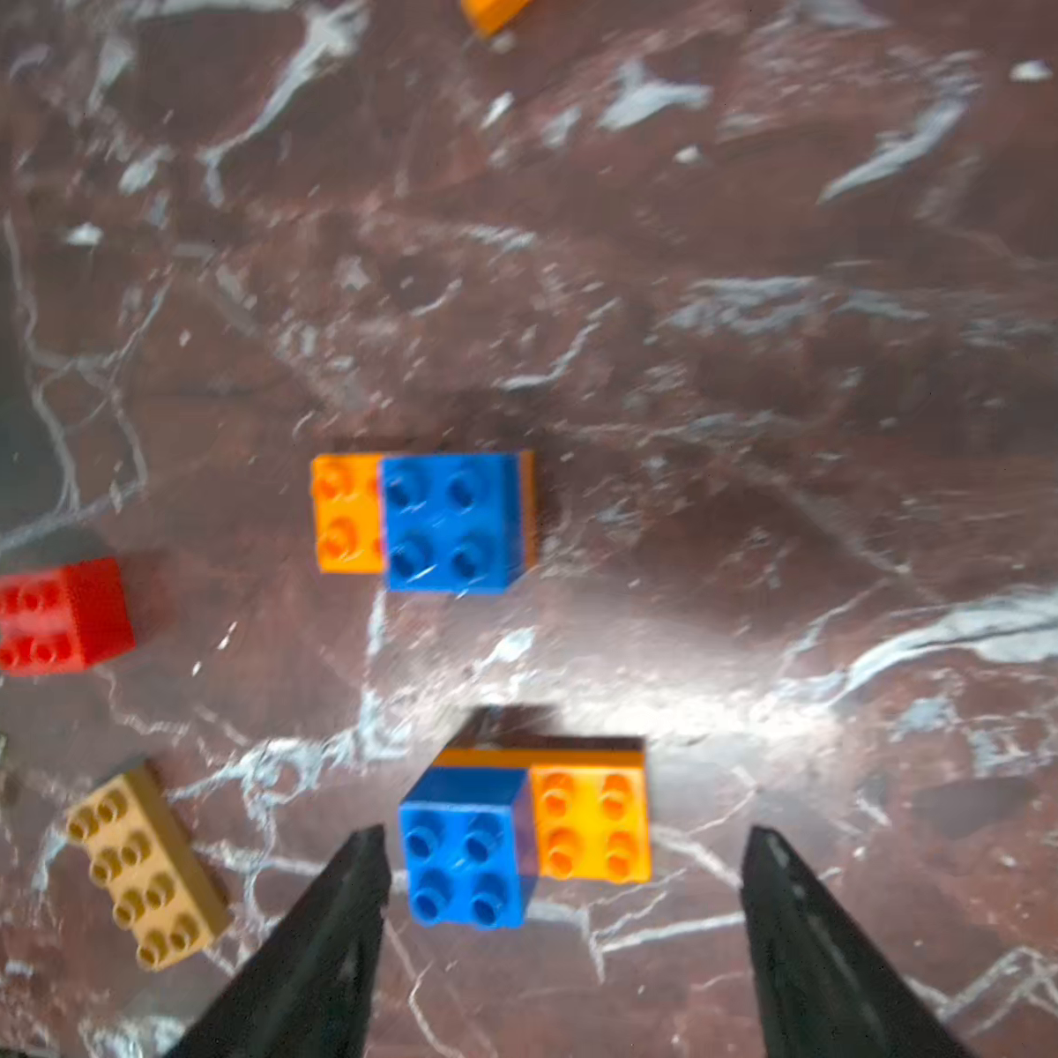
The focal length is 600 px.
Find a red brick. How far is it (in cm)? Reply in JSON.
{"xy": [57, 615], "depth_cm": 19.1}
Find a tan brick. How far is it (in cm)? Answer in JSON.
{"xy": [145, 875], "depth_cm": 21.0}
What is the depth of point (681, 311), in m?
0.156
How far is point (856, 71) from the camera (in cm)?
14.0
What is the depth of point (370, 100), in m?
0.166
